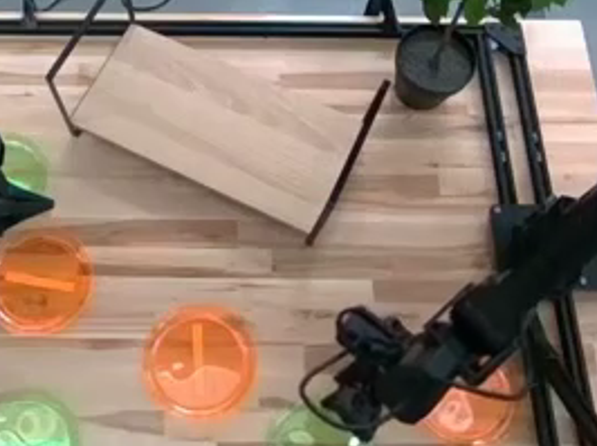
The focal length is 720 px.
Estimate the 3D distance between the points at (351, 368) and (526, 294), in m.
0.280
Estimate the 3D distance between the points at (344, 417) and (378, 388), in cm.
6.8
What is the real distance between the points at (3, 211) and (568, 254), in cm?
61.9
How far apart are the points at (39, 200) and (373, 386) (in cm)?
45.9
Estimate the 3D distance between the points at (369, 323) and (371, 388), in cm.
7.4
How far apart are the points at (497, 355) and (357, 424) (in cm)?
17.0
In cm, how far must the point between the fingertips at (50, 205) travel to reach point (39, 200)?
1.5
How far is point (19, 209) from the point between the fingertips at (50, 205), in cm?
3.8
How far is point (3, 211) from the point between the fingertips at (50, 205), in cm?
5.7
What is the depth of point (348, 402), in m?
0.801
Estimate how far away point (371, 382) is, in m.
0.849
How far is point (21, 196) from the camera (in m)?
0.874
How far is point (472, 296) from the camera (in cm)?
75.1
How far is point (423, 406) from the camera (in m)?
0.728
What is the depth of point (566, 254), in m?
0.693
